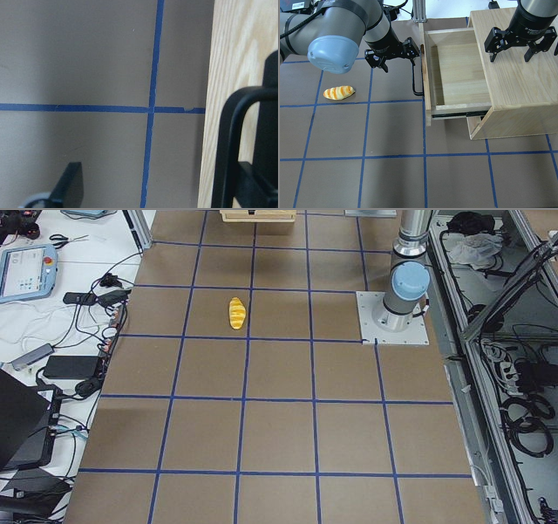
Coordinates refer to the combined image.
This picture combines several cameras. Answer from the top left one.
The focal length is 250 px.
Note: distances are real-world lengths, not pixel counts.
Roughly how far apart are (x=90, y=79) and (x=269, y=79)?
264 mm

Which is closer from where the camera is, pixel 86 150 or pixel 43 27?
pixel 43 27

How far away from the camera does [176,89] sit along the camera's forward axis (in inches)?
16.08

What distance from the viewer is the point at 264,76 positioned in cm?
17.0

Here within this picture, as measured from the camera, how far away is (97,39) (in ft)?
1.210

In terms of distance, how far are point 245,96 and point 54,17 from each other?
0.993 feet

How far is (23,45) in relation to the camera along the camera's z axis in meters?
0.348

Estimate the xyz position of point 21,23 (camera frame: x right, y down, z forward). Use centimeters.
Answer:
(-16.1, -11.0, 34.3)

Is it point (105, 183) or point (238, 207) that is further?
point (105, 183)

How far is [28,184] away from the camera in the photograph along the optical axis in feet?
1.260

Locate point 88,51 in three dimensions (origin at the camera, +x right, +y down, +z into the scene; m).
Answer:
(-0.075, -0.077, 0.368)

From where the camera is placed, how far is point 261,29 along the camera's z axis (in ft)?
0.603

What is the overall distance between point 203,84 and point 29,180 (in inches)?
12.51

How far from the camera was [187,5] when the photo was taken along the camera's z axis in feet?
1.281

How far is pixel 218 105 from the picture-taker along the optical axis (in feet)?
0.745

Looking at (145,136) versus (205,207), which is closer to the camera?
(205,207)

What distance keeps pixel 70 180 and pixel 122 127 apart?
28.8cm

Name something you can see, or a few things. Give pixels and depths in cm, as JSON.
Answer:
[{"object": "handle", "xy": [232, 157], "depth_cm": 13.0}]
